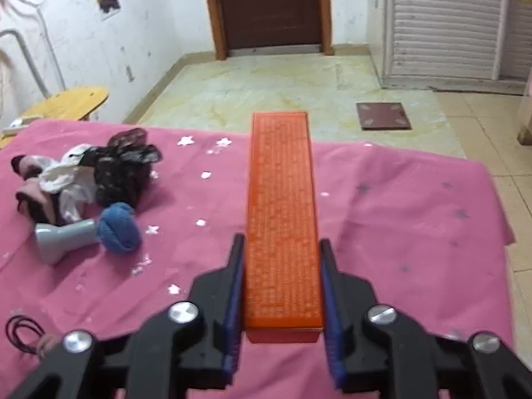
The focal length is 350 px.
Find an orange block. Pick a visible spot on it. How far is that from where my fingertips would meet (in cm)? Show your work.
Where the fingertips would meet: at (283, 263), depth ~ 12.9 cm
Orange block: at (282, 291), depth ~ 9.7 cm
Forward = object depth - fingertip depth = 9.7 - 12.9 = -3.2 cm
Right of the fingertips ~ -0.1 cm
Down from the fingertips ~ 0.0 cm
Distance = sqrt(forward**2 + right**2 + down**2) = sqrt((-3.2)**2 + (-0.1)**2 + 0.0**2) = 3.2 cm
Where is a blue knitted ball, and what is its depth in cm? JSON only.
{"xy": [119, 235], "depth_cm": 21.8}
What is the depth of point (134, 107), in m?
1.969
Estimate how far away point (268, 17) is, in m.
2.427
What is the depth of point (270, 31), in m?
2.498
